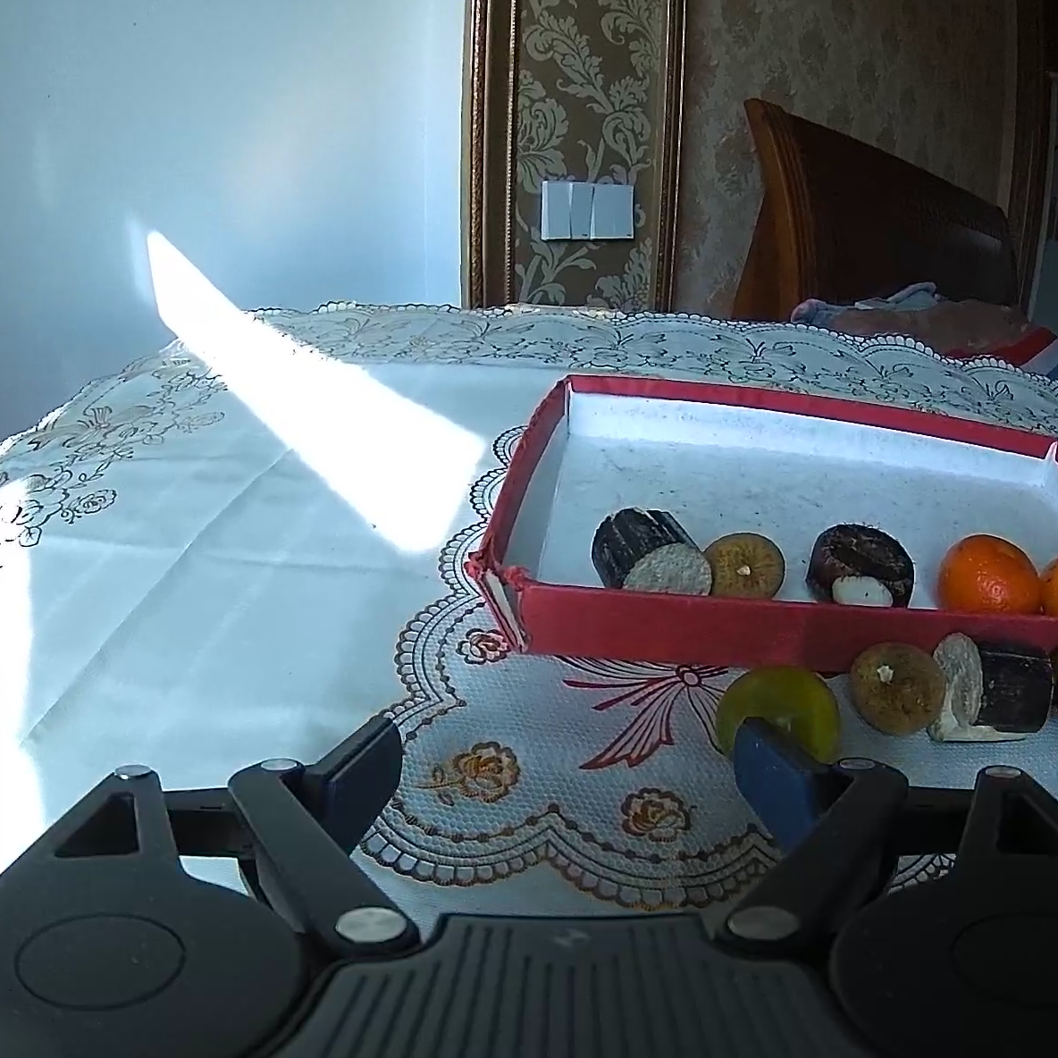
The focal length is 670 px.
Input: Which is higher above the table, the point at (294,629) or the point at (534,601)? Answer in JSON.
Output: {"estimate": "point at (534,601)"}
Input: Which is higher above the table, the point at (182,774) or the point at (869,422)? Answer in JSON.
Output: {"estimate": "point at (869,422)"}
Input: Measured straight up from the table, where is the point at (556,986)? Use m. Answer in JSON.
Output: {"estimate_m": 0.081}
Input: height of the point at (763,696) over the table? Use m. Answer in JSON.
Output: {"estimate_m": 0.023}
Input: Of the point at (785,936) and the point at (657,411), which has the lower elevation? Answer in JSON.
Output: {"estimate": "point at (657,411)"}
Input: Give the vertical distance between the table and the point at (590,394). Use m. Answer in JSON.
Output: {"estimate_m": 0.024}
